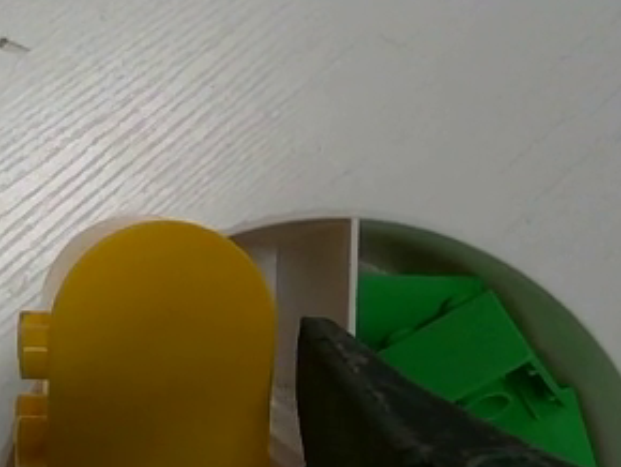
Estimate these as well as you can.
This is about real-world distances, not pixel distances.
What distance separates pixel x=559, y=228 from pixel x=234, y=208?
11.0 cm
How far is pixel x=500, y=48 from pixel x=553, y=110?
2.8 cm
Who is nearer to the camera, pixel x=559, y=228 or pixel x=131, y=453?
pixel x=131, y=453
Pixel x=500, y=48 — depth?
29.8 cm
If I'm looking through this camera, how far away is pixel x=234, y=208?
27.1 cm
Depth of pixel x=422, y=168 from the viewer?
28.8 cm
